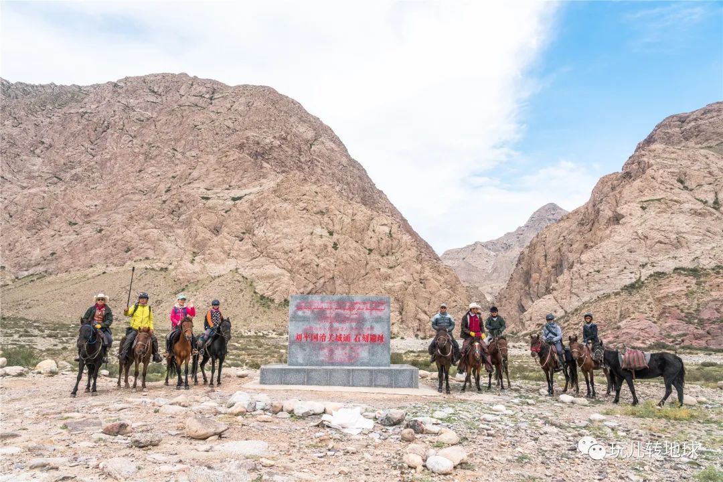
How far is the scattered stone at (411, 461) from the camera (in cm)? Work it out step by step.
Edges: (402, 461), (423, 461)
Actual size ~ 31.8 cm
Size in pixels = 423 - 402 = 21 px
Focal length ~ 450 px
Distance from the camera = focal length * actual size / size in pixels = 450 * 31.8 / 21 = 681.4 cm
